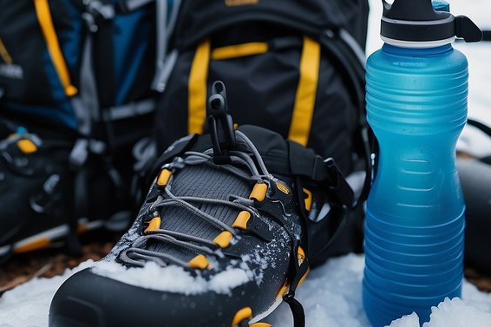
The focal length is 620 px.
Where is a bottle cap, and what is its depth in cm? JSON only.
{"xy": [422, 12], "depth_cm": 43.5}
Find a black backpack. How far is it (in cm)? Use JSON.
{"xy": [278, 56], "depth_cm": 57.5}
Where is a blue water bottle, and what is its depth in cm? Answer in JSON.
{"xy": [415, 151], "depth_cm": 46.7}
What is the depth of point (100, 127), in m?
0.654
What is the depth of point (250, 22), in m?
0.596
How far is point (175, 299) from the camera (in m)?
0.390
